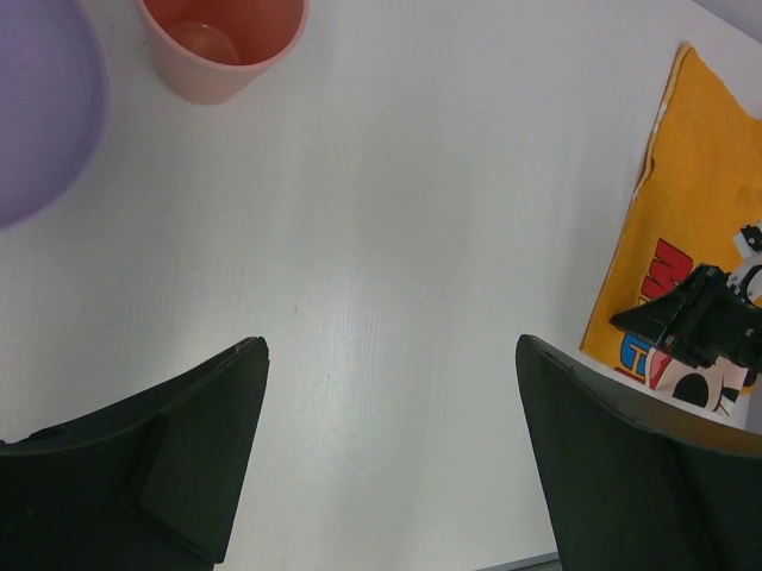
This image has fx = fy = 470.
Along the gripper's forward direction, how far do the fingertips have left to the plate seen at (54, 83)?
21.2 cm.
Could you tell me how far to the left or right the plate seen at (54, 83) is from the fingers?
Roughly 22.1 cm left.
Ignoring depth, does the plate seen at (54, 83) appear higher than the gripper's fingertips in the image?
Yes.
